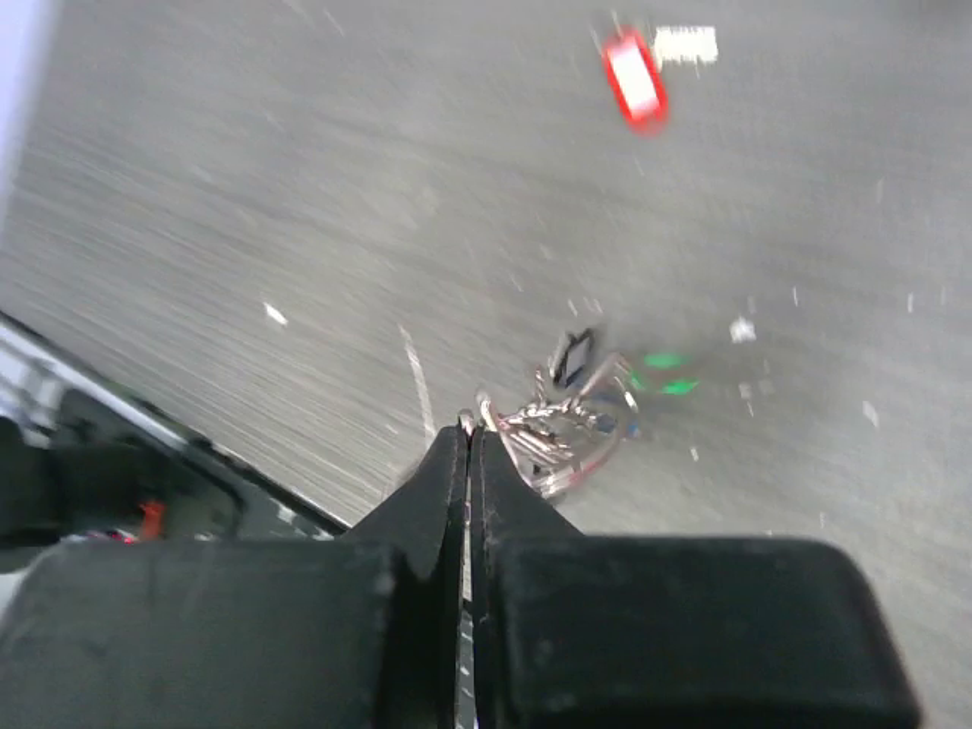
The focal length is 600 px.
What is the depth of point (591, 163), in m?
0.30
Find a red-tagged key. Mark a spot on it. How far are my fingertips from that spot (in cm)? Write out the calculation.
Where the fingertips would meet: at (469, 443), depth ≈ 14.9 cm
Red-tagged key: at (629, 64), depth ≈ 28.4 cm
Ahead = object depth - fingertip depth = 28.4 - 14.9 = 13.5 cm
Right of the fingertips ≈ 7.5 cm
Down from the fingertips ≈ -16.5 cm
Total distance = √(ahead² + right² + down²) = √(13.5² + 7.5² + (-16.5)²) = 22.6 cm
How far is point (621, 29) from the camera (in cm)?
28.9
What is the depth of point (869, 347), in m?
0.25
